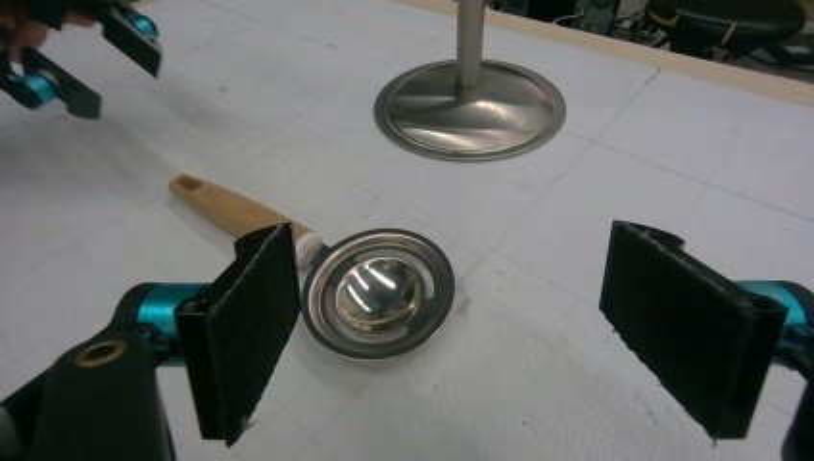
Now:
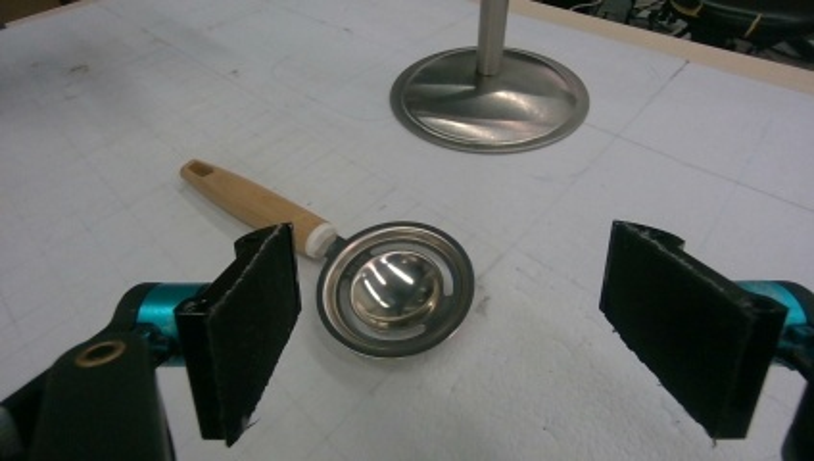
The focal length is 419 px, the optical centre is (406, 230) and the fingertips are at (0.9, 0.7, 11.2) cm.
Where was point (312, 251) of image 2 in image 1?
[297, 259]
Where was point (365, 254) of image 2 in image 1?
[349, 261]
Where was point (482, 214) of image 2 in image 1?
[463, 219]
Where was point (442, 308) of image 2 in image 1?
[424, 310]
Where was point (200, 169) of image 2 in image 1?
[189, 184]
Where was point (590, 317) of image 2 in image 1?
[567, 316]
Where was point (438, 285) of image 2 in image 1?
[420, 288]
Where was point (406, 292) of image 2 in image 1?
[388, 297]
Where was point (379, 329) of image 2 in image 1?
[362, 332]
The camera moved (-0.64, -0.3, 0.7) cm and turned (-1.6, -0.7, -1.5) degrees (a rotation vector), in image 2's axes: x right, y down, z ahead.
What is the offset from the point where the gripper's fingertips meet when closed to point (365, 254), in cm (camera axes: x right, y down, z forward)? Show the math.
In image 1: (349, 261)
Lens distortion: small
With the camera's turn undone = (349, 261) rotated by (1.6, 0.7, 1.5) degrees = (354, 248)
Parallax in x = 354 - 365 = -11 px
Pixels from centre = 354 - 406 = -52 px
Depth = (focal length · move right - pixels from centre · move ahead) / parallax = (419 · (-0.64) - (-52) · 0.7) / (-11) = (-268.16 - (-36.4)) / (-11) = -231.76 / (-11) = 21.1 cm
Right of the camera = (x - centre x) · depth / focal length = (365 - 406) · 21.1 / 419 = -2.1 cm
Down from the camera = (y - centre y) · depth / focal length = (254 - 230) · 21.1 / 419 = 1.2 cm
From the fingertips = (right, down, depth) - fingertips = (-2.1, 1.2, 21.1) - (0.9, 0.7, 11.2) = (-3.0, 0.5, 9.9) cm
If I closed now, would that point be between the fingertips? no
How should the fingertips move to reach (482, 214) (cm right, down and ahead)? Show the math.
In image 1: (463, 219)
Lens distortion: small
With the camera's turn undone = (463, 219) rotated by (1.6, 0.7, 1.5) degrees = (469, 209)
Parallax in x = 469 - 482 = -13 px
Pixels from centre = 469 - 406 = 63 px
Depth = (focal length · move right - pixels from centre · move ahead) / parallax = (419 · (-0.64) - 63 · 0.7) / (-13) = (-268.16 - 44.1) / (-13) = -312.26 / (-13) = 24.0 cm
Right of the camera = (x - centre x) · depth / focal length = (482 - 406) · 24.0 / 419 = 4.4 cm
Down from the camera = (y - centre y) · depth / focal length = (214 - 230) · 24.0 / 419 = -0.9 cm
From the fingertips = (right, down, depth) - fingertips = (4.4, -0.9, 24.0) - (0.9, 0.7, 11.2) = (3.5, -1.6, 12.8) cm
If I closed now, would that point be between the fingertips? no
